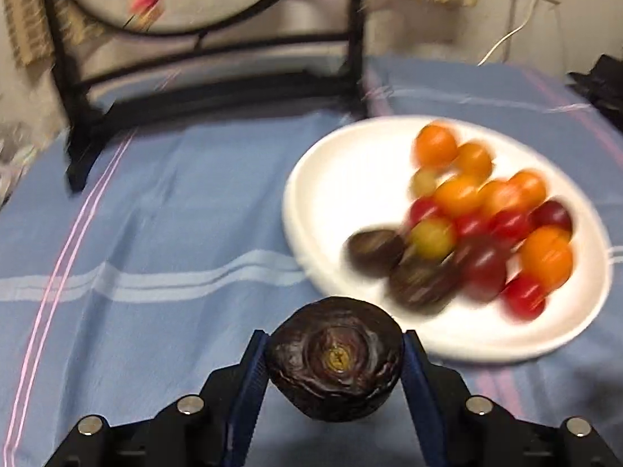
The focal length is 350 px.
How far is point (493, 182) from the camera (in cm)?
24.7
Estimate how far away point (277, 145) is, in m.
0.350
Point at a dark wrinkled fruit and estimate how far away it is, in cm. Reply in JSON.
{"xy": [337, 355], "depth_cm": 10.6}
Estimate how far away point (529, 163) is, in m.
0.291
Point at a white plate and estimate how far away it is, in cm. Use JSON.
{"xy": [349, 184], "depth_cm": 28.4}
